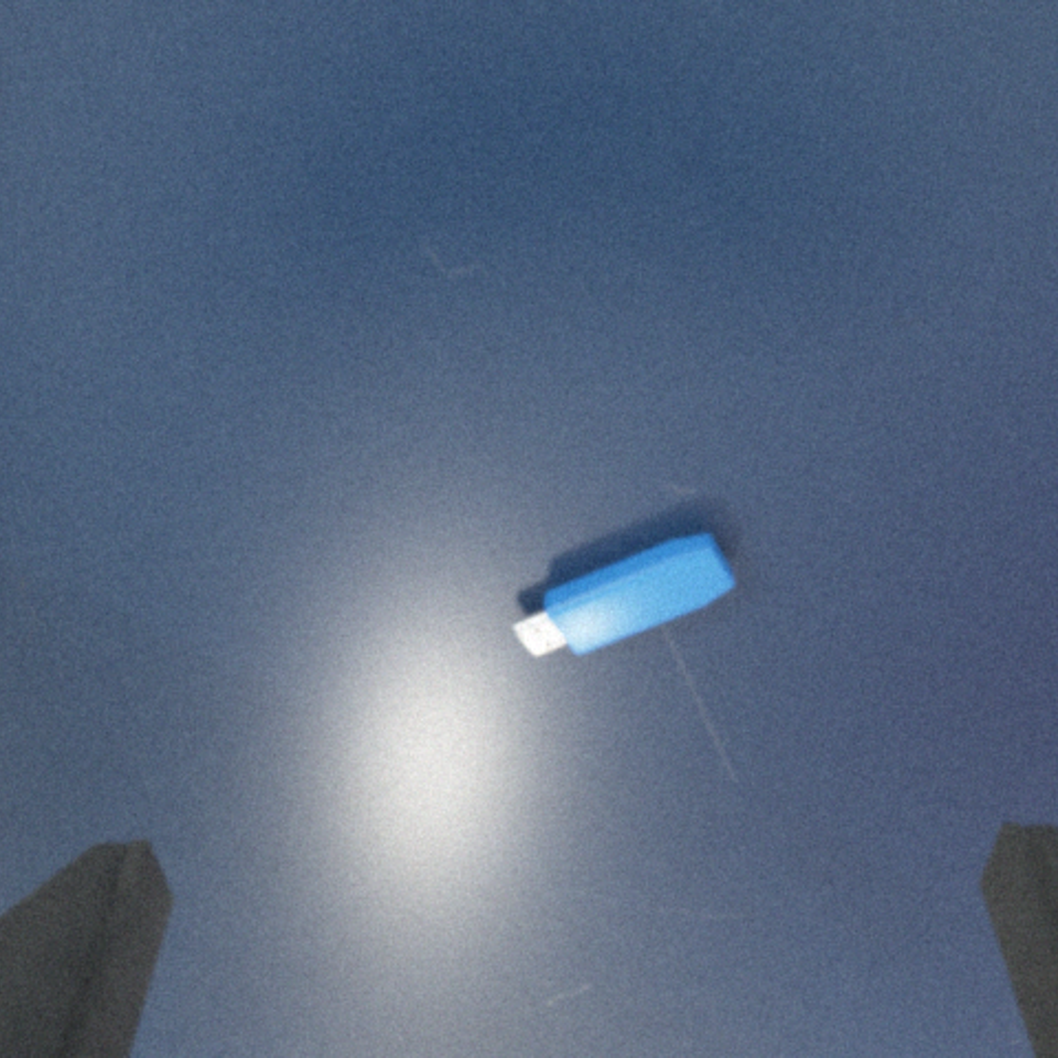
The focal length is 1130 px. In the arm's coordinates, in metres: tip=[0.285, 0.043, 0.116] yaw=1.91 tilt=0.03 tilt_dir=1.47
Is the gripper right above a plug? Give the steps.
Plug: pixel (629, 596)
Spot straight below the gripper: (561, 497)
Offset right in the picture ≈ 0.010 m
Offset up in the picture ≈ -0.015 m
Picture right, in the arm's axes = (cos(yaw), sin(yaw)) = (cos(1.91), sin(1.91)) = (-0.333, 0.943)
Picture up, in the arm's axes = (-sin(yaw), cos(yaw)) = (-0.943, -0.333)
Move = offset right · picture right + offset up · picture up = 0.010 · (-0.333, 0.943) + (-0.015) · (-0.943, -0.333) = (0.011, 0.014) m
New position = tip + move = (0.285, 0.043) + (0.011, 0.014) = (0.296, 0.057) m
Length of the move = √(0.011² + 0.014²) = 0.018 m
Lined up (within 0.02 m)? 0.018 < 0.02, so yes
